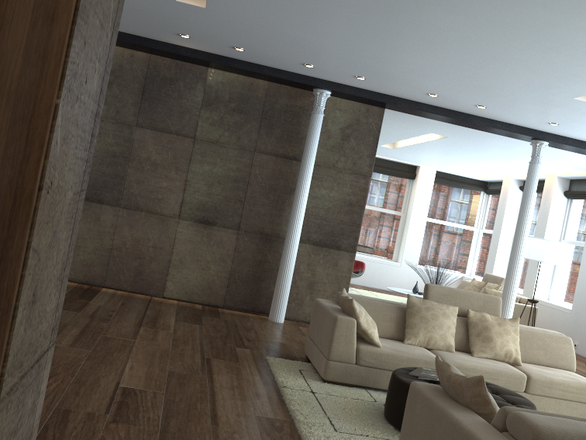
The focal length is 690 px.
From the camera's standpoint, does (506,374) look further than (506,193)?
No

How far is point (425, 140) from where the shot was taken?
11.9m

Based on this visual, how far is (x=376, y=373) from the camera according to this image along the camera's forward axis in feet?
18.9

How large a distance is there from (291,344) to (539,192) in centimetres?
857

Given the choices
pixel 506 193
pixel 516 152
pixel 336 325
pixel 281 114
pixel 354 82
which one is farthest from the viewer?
pixel 506 193

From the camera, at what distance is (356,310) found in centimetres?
575

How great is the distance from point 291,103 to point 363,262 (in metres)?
6.37

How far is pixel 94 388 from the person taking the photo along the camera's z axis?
14.6ft

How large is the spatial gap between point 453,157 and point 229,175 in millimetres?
6100

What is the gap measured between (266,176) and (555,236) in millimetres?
6837

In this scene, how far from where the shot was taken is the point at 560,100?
6882mm

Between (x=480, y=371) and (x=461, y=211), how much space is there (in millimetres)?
11012

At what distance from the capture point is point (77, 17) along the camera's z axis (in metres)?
0.95

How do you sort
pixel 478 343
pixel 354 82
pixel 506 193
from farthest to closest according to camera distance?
pixel 506 193 > pixel 354 82 > pixel 478 343

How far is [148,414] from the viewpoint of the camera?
13.6ft

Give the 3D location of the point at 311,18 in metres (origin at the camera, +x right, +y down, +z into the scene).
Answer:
(0.15, -1.71, 5.80)

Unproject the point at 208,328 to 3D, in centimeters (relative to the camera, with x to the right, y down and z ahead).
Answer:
(-87, 113, 717)

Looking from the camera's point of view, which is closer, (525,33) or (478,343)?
(525,33)

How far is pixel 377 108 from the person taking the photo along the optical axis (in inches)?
347

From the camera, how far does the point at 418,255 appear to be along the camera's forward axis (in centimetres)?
1603

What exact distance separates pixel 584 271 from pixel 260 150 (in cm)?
618

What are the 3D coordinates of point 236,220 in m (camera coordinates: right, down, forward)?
(-0.70, 0.00, 8.60)

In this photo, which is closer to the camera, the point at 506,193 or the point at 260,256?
the point at 260,256
